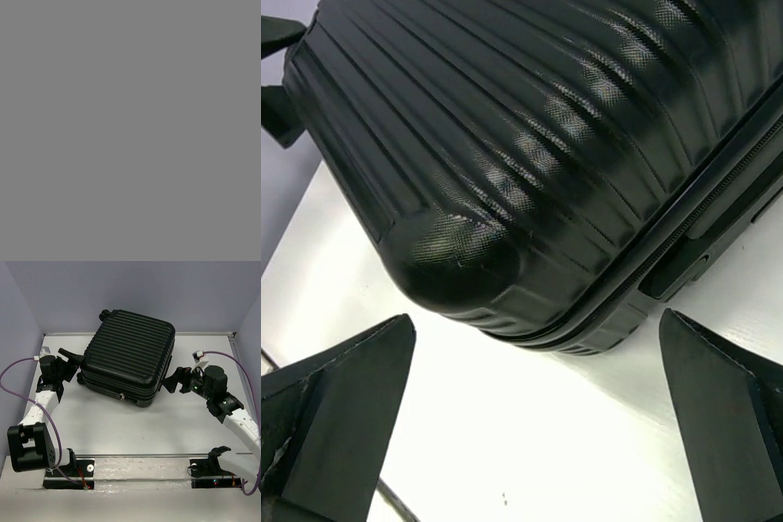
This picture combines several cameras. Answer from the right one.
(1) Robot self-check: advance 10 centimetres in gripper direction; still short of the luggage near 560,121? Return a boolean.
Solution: False
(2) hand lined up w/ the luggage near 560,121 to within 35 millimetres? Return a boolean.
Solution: True
